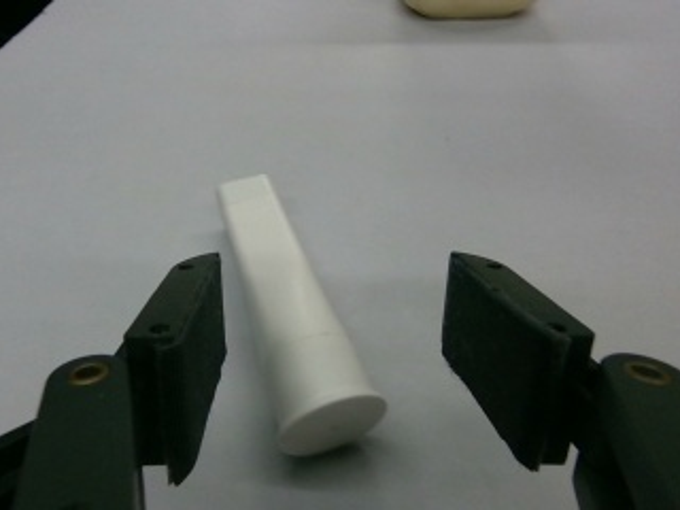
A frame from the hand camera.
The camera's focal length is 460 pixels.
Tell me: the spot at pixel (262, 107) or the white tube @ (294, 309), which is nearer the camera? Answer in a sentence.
Comparing the spot at pixel (262, 107) with the white tube @ (294, 309), the nearer to the camera is the white tube @ (294, 309).
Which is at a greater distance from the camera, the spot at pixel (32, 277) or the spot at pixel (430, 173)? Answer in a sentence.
As for the spot at pixel (32, 277) and the spot at pixel (430, 173), the farther away is the spot at pixel (430, 173).
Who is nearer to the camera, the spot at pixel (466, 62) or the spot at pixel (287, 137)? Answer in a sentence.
Weighing the spot at pixel (466, 62) against the spot at pixel (287, 137) for camera distance, the nearer is the spot at pixel (287, 137).
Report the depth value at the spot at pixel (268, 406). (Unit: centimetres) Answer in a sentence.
The range from the camera to the spot at pixel (268, 406) is 12.5 cm.
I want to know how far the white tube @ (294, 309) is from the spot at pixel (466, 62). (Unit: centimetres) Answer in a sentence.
As the crow flies, the white tube @ (294, 309) to the spot at pixel (466, 62) is 19.7 cm.
